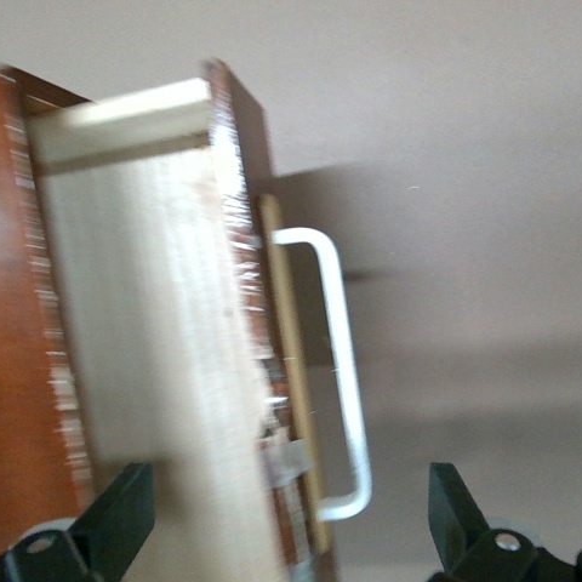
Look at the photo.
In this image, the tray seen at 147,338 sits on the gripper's left.
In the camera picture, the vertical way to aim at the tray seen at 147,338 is up.
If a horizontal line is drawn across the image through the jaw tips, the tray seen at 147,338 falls above it.
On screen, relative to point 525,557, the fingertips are higher.
